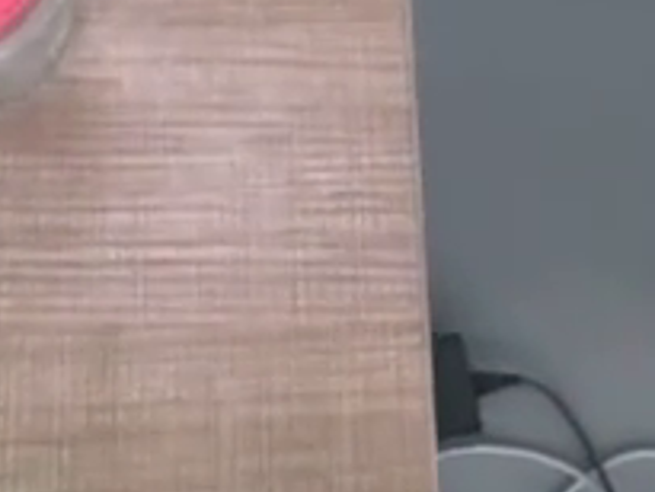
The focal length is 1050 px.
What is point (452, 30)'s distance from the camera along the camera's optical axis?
110.4 cm

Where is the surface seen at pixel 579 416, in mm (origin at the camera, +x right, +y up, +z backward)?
(234, -158, -1031)

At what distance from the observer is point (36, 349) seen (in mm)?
262

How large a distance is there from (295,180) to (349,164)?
0.051 feet

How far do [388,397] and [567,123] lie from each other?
2.866 ft

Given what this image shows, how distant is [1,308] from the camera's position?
0.864 ft

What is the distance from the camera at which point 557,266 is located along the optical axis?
1.063 meters

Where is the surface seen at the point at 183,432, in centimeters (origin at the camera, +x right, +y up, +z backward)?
(-3.6, -4.6, -26.3)

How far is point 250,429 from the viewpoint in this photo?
10.45 inches

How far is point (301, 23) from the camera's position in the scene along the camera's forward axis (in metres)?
0.289

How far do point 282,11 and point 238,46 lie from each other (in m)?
0.017

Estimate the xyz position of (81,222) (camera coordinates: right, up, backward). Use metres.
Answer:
(-0.065, 0.006, -0.270)

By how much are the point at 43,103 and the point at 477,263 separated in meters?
0.810

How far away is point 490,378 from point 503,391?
1.6cm

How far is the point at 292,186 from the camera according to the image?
27.9 centimetres

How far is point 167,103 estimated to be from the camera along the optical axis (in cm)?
27.9

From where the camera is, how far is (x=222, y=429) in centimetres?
26.4
